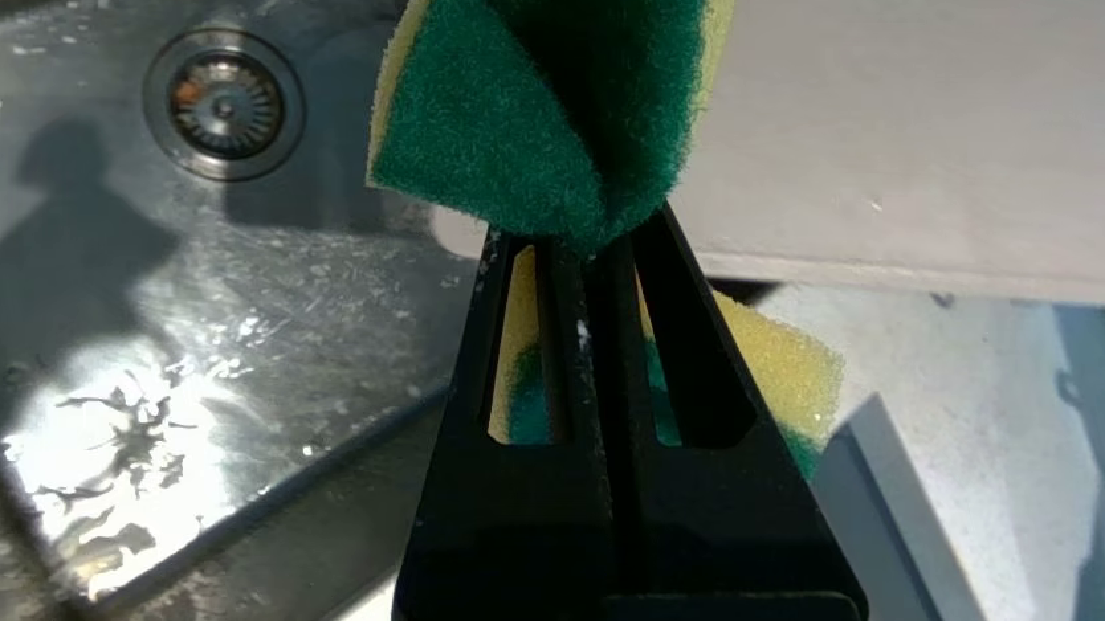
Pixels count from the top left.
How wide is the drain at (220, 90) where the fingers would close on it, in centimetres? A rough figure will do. 11 centimetres
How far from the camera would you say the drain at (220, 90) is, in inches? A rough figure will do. 26 inches
